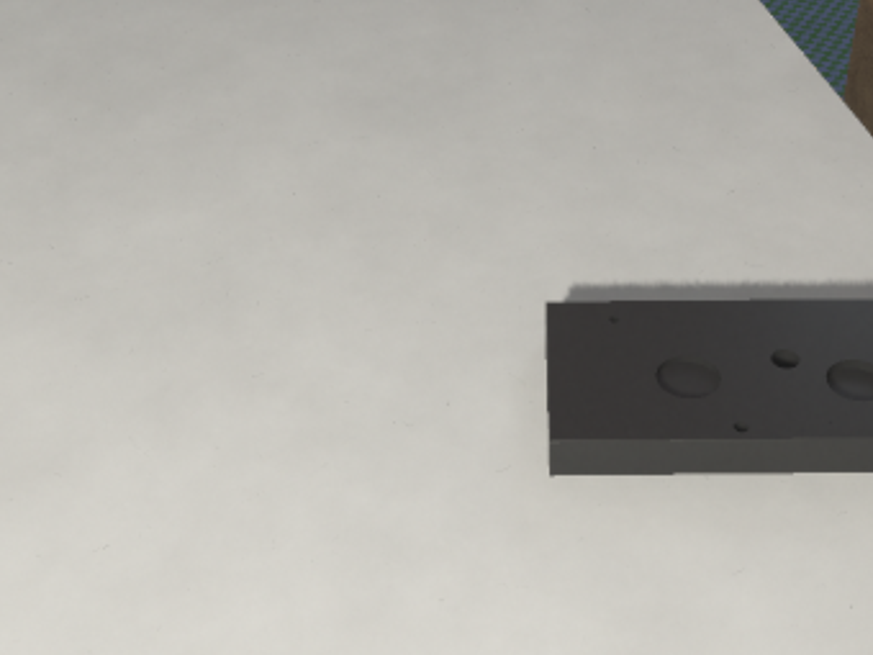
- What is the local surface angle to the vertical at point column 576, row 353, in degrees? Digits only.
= 90
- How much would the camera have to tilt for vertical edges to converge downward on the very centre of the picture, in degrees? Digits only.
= 50
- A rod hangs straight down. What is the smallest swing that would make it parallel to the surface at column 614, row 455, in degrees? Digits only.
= 0
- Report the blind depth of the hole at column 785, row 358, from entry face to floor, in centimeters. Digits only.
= 1.0
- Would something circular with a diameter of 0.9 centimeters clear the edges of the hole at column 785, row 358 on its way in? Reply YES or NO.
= YES
